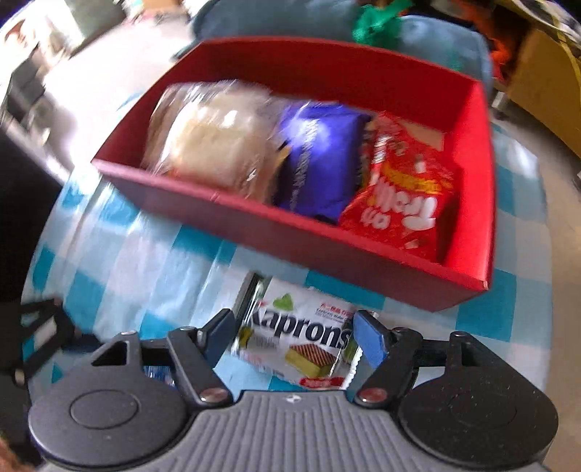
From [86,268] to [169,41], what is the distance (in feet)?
4.698

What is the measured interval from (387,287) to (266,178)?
0.098m

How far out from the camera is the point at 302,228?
124mm

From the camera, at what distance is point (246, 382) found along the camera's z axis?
16.3 cm

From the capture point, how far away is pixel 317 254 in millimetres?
149

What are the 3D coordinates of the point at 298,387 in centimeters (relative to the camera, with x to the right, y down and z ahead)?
(0.4, 8.6, 15.8)

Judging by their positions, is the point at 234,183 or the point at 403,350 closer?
the point at 403,350

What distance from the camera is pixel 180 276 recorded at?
0.195m

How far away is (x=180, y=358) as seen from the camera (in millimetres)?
72

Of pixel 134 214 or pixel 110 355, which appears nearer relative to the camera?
pixel 110 355

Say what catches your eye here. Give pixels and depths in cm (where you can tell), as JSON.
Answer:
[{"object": "red box", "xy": [316, 250], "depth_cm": 14.3}, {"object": "purple pack", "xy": [320, 159], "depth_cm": 16.9}, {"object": "clear-wrapped bread", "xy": [214, 142]}, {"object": "grey cushion", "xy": [435, 39]}, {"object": "red snack bag", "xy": [403, 196], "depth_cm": 15.9}]

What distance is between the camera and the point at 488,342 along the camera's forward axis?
15.0 centimetres

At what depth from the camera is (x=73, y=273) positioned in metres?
0.211

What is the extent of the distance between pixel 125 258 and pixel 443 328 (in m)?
0.260

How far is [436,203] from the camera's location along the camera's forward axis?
0.515 ft

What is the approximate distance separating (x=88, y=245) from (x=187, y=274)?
0.441ft

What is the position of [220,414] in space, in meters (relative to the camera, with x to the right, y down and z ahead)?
(-0.015, 0.034, 0.049)

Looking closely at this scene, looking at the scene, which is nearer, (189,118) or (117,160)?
(189,118)
